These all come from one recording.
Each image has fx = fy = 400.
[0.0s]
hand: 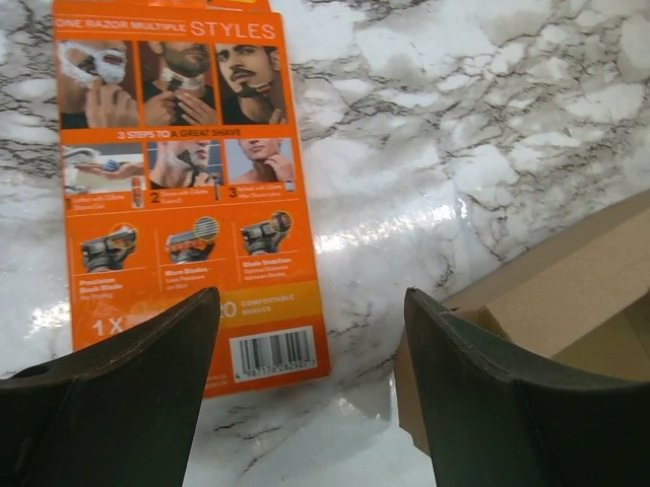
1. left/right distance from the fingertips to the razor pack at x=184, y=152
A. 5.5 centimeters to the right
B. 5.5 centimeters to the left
B. 5.5 centimeters to the left
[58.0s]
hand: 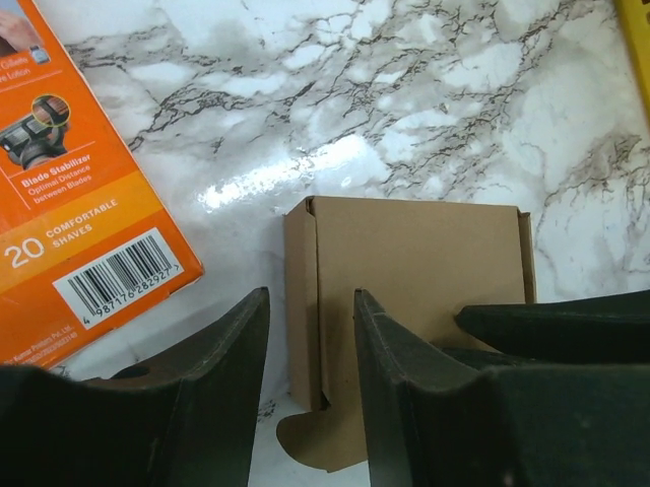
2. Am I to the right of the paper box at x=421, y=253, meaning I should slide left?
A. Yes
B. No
B. No
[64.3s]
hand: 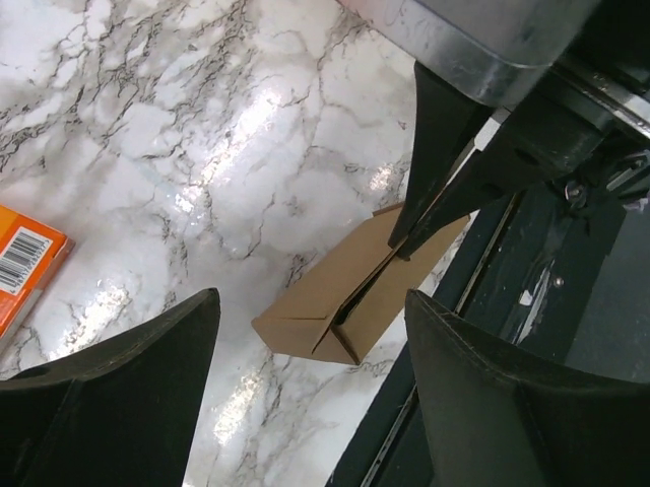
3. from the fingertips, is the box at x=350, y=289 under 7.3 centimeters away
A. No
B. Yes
B. Yes
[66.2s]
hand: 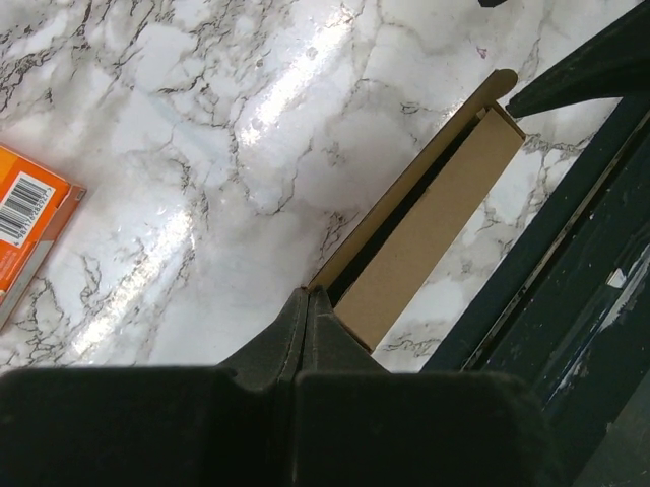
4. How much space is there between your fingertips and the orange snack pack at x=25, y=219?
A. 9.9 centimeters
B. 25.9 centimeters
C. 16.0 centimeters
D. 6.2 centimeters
C. 16.0 centimeters
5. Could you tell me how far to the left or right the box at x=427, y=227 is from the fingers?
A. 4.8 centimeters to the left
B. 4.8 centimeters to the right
B. 4.8 centimeters to the right
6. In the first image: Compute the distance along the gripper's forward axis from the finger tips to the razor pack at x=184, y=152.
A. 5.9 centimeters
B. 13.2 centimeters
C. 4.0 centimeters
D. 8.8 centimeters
A. 5.9 centimeters
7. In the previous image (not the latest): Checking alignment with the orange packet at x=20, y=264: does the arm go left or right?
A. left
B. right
A. left
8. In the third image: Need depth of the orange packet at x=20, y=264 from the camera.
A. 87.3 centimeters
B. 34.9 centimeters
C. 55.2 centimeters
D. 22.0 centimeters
D. 22.0 centimeters
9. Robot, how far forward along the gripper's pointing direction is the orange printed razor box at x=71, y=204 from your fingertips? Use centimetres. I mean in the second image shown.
1.0 centimeters
